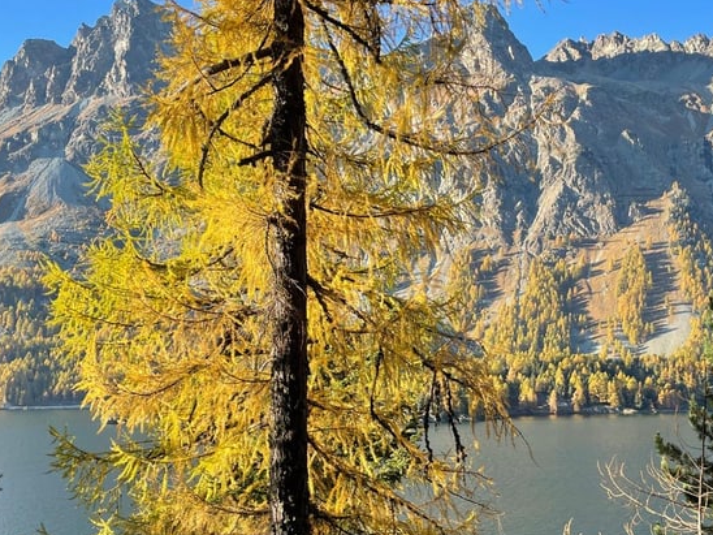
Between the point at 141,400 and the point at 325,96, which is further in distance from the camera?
the point at 325,96

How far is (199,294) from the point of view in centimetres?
465

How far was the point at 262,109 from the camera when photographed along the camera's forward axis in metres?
4.80

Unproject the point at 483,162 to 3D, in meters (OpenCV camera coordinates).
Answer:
(0.86, -0.70, 4.42)

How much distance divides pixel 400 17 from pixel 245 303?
85.7 inches

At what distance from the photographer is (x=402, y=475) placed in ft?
19.3

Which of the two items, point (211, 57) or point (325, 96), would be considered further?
point (325, 96)

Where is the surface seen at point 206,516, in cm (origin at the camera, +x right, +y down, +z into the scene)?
(-100, 166, 440)

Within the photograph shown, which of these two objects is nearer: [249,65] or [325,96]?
[249,65]

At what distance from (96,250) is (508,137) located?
288 cm

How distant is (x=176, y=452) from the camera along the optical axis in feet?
15.1

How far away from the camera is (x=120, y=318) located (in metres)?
4.54

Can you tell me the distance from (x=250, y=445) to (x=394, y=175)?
81.8 inches

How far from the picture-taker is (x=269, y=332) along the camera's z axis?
14.6 ft

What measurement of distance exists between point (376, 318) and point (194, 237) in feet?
4.67

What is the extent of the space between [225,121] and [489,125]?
181cm

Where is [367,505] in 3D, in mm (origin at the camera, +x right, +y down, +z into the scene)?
(73, 1623, 4348)

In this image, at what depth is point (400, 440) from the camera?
4389 millimetres

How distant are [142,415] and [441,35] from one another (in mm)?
3184

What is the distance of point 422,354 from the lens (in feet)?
14.3

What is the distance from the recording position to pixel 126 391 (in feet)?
14.4
